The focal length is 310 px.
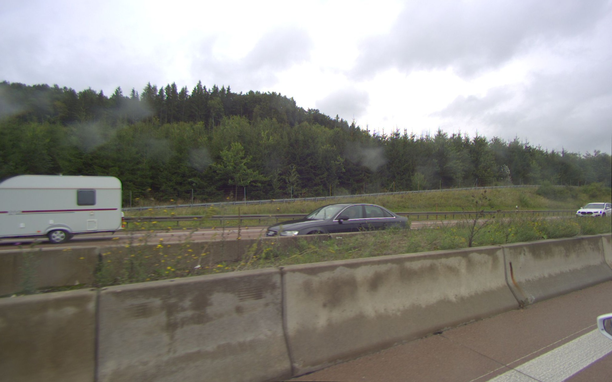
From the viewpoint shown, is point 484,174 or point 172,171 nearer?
point 172,171

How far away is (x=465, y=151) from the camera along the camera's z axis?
65.8 metres

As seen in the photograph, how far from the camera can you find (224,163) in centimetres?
3637

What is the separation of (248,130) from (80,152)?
22483 mm

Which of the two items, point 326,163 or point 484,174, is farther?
point 484,174

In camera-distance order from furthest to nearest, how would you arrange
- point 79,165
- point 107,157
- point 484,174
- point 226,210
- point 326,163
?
point 484,174 → point 326,163 → point 107,157 → point 79,165 → point 226,210

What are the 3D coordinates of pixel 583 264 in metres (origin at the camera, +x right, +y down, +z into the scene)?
(5.09, 1.27, 5.80)

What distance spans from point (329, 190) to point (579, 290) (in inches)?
1468

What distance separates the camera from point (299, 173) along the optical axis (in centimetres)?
4069

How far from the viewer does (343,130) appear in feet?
162

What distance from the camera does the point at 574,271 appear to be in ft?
17.9

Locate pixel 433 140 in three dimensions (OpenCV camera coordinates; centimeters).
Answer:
(2214, -895, 5546)

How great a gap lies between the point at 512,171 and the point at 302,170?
58.1m

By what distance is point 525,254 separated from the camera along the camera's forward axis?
4907 mm

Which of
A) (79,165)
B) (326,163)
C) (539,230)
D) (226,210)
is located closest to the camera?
(539,230)

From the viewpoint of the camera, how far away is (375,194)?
126ft

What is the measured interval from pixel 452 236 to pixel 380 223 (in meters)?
1.98

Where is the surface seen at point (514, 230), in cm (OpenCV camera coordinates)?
(357, 63, 544)

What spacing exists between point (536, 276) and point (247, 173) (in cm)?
3374

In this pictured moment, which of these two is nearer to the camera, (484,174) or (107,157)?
(107,157)

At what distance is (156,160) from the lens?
112 ft

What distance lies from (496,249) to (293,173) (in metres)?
35.8

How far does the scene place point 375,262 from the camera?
3303mm
